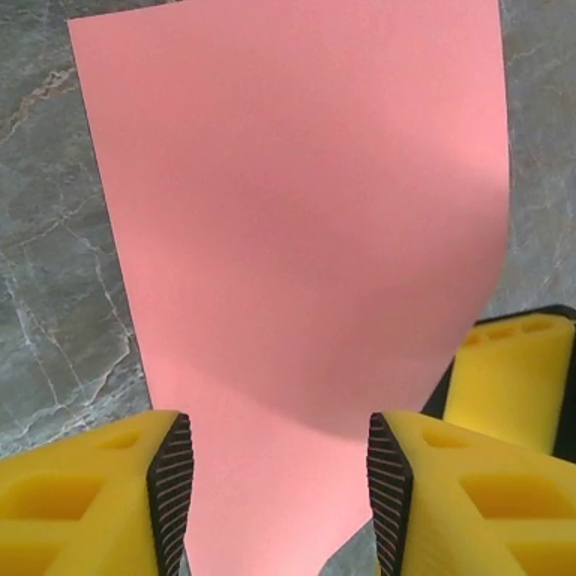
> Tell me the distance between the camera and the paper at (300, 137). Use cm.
18.5
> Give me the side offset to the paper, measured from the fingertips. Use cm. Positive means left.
-0.6
